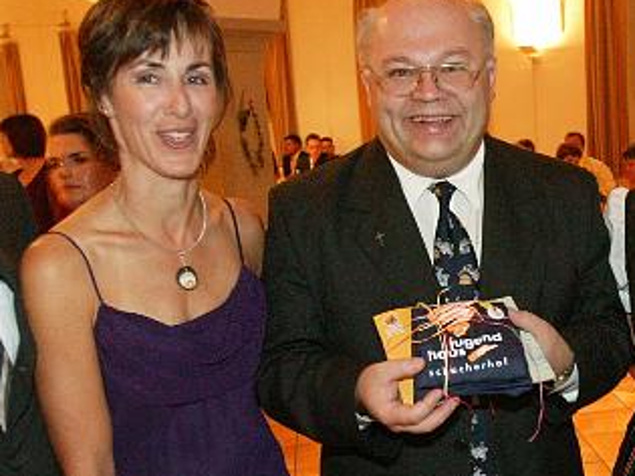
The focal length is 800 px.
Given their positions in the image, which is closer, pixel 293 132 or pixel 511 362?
pixel 511 362

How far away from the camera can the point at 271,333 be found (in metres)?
2.08

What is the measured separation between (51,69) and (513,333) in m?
20.4

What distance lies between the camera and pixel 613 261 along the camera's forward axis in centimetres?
250

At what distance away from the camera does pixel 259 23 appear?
27.3 feet

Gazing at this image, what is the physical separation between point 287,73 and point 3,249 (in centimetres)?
1495

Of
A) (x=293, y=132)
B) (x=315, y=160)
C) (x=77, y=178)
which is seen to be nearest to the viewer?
(x=77, y=178)

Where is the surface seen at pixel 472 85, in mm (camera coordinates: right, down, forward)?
(389, -379, 1995)

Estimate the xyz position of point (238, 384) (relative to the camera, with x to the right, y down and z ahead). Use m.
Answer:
(-0.20, 0.37, 2.04)

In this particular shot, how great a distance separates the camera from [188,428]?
1.95m

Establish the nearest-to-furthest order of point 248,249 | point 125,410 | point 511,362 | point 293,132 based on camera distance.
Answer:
point 511,362
point 125,410
point 248,249
point 293,132

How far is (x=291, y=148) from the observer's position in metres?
13.3

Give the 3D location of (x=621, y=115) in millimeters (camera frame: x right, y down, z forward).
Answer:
(5153, -2057, 13384)

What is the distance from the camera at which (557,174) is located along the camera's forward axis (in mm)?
2100

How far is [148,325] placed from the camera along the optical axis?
1.88m

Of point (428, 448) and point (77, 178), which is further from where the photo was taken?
point (77, 178)

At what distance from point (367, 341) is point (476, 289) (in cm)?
30

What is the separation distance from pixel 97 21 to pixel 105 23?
1.1 inches

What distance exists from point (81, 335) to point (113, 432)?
26cm

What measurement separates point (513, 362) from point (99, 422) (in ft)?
3.02

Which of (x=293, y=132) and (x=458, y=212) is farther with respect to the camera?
(x=293, y=132)

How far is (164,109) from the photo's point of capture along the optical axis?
6.22 ft

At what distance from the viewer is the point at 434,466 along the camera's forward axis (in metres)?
1.93
